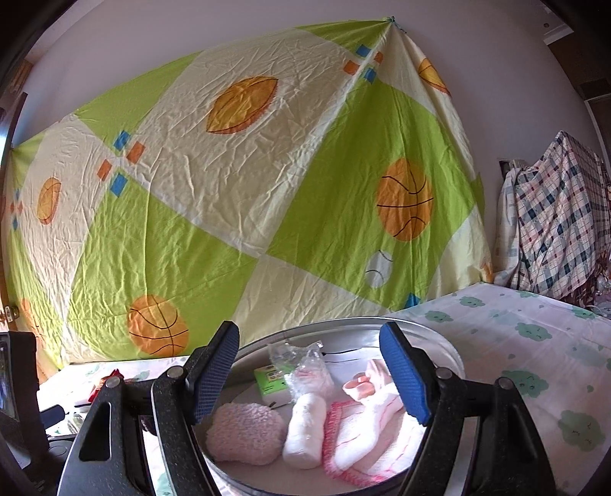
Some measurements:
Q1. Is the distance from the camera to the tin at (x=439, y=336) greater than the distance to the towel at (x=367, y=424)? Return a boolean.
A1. True

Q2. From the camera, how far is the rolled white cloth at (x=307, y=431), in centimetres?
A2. Roughly 16.2 centimetres

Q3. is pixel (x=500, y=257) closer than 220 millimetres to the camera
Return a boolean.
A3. False

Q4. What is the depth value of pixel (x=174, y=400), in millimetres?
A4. Roughly 57 millimetres

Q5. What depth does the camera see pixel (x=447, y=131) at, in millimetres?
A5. Roughly 405 millimetres

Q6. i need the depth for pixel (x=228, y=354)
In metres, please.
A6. Roughly 0.099 metres

